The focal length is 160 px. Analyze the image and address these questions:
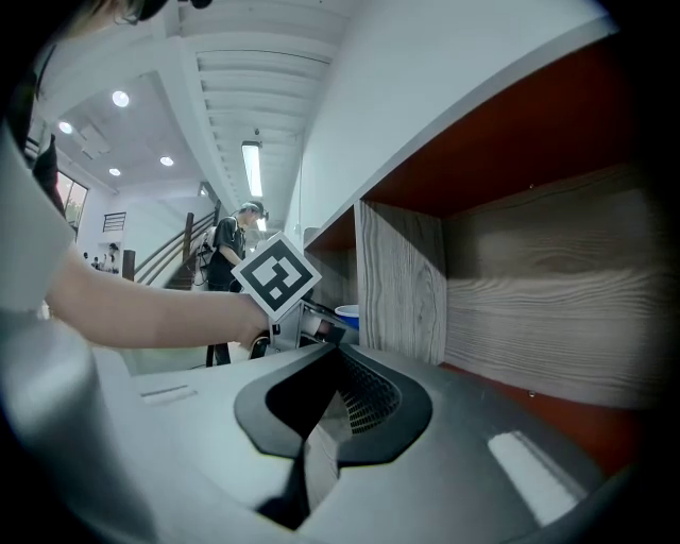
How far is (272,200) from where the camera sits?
3.032 m

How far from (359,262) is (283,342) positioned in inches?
4.35

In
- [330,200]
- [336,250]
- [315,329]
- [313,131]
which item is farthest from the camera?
[313,131]

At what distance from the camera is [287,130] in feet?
4.753

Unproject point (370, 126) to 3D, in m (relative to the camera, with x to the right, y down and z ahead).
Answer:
(0.078, -0.384, 0.344)

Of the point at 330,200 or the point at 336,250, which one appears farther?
the point at 330,200

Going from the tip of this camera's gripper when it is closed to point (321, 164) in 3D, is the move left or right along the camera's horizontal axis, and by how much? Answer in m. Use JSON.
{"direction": "left", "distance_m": 0.103}

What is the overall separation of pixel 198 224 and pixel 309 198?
442.1cm

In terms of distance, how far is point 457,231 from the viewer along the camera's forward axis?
174 mm

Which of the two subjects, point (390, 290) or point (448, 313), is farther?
point (448, 313)

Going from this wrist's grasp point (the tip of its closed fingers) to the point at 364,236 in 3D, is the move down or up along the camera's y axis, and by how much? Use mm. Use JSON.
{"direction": "up", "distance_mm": 84}

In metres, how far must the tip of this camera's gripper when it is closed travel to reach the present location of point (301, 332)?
0.074

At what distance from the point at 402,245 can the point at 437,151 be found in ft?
0.320

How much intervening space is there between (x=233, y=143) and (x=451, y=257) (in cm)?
254.8

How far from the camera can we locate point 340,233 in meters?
0.278

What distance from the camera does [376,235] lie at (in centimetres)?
15.2

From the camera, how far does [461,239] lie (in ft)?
0.557

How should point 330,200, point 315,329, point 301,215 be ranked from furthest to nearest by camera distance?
point 301,215 → point 330,200 → point 315,329

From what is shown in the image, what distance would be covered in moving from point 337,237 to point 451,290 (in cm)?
21.4

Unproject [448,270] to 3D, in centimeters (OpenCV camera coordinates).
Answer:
(14.1, 0.1, 18.8)

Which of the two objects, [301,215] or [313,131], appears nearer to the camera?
[313,131]

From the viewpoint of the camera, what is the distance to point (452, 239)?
7.17 inches

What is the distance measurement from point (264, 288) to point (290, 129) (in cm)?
213.9

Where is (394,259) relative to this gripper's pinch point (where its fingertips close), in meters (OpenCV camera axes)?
(0.061, -0.063, 0.052)

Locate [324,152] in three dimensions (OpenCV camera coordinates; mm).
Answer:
(-89, -623, 739)

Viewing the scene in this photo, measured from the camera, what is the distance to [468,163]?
84 mm

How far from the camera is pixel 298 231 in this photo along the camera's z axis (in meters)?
1.434
